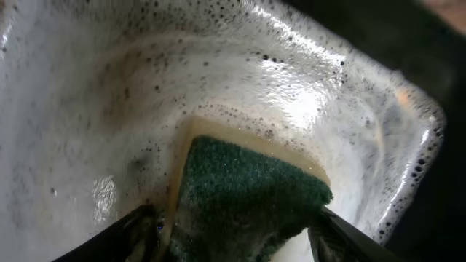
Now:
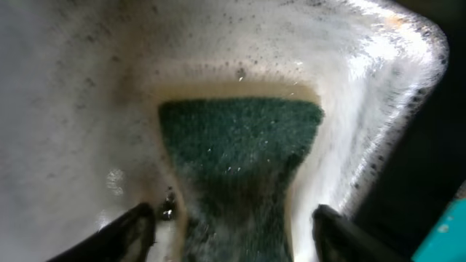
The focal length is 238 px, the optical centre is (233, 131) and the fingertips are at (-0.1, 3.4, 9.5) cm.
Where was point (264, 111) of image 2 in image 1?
[286, 176]
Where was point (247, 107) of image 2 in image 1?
[273, 167]
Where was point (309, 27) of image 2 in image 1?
[331, 105]
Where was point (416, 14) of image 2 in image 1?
[423, 94]
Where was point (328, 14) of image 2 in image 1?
[344, 92]
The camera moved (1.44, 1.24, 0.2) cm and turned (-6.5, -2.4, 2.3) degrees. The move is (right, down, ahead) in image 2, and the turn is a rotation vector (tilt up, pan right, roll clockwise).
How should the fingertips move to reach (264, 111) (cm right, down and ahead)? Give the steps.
Same point in image 1: (286, 176)
Lens distortion: small
With the camera's turn undone = (286, 176) rotated by (6.5, 2.4, -2.3) degrees = (297, 146)
Parallax in y = 146 - 111 = 35 px
Pixels from centre = 146 - 131 = 15 px
Depth = (focal length * move down - pixels from centre * move ahead) / parallax = (238 * 1.24 - 15 * 0.2) / 35 = (295.12 - 3) / 35 = 292.12 / 35 = 8.3 cm
Right of the camera = (x - centre x) * depth / focal length = (264 - 233) * 8.3 / 238 = 1.1 cm
Down from the camera = (y - centre y) * depth / focal length = (111 - 131) * 8.3 / 238 = -0.7 cm
Offset = (right, down, depth) - fingertips = (1.1, -0.7, 8.3) - (-0.1, 3.4, 9.5) = (1.2, -4.1, -1.2) cm
Between the fingers? no
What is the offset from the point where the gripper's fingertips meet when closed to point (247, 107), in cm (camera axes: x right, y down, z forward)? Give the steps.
Same point in image 1: (273, 167)
Lens distortion: small
With the camera's turn undone = (273, 167) rotated by (6.5, 2.4, -2.3) degrees = (284, 138)
Parallax in x = 284 - 247 = 37 px
Pixels from centre = 284 - 233 = 51 px
Depth = (focal length * move right - pixels from centre * move ahead) / parallax = (238 * 1.44 - 51 * 0.2) / 37 = (342.72 - 10.2) / 37 = 332.52 / 37 = 9.0 cm
Right of the camera = (x - centre x) * depth / focal length = (247 - 233) * 9.0 / 238 = 0.5 cm
Down from the camera = (y - centre y) * depth / focal length = (107 - 131) * 9.0 / 238 = -0.9 cm
Offset = (right, down, depth) - fingertips = (0.5, -0.9, 9.0) - (-0.1, 3.4, 9.5) = (0.6, -4.3, -0.5) cm
Between the fingers? no
